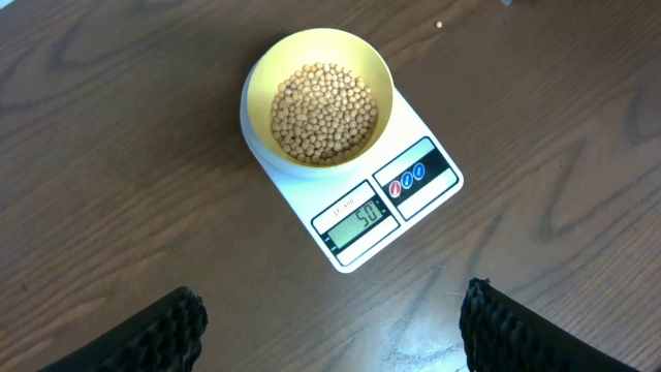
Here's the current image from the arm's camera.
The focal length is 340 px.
Prompt: left or right to line up w/ the pale yellow bowl seen at (371, 64)?
Response: right

Prompt: Is the pointing axis of your fingers within 4 cm of the white scale seen at (356, 221)?
Response: no

Prompt: What vertical correction in the tool frame aligns the tool tip with the pale yellow bowl seen at (371, 64)? No need to be exact.
Response: up by 4 cm

Prompt: What's the approach distance from the fingertips to the white scale seen at (356, 221)? No need to be exact.
Response: 20 cm

